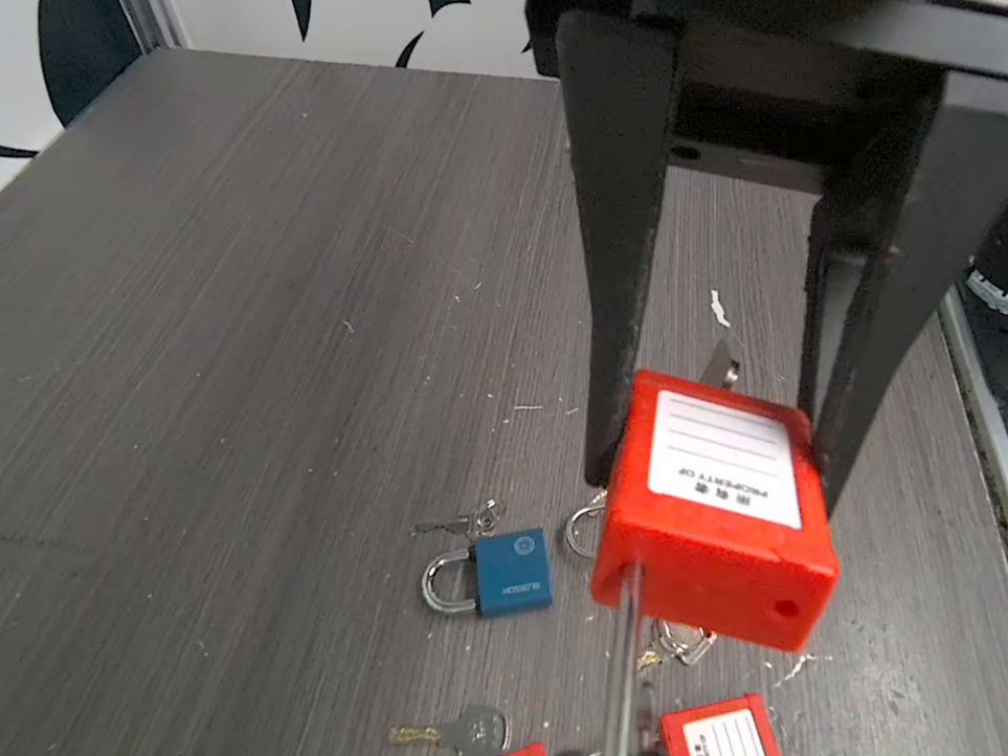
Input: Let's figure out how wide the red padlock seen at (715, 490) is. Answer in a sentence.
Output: It's about 3.8 centimetres across.
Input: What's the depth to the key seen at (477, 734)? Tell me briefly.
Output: About 30.7 centimetres.
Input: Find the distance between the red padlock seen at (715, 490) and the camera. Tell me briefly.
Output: Somewhere near 12.2 centimetres.
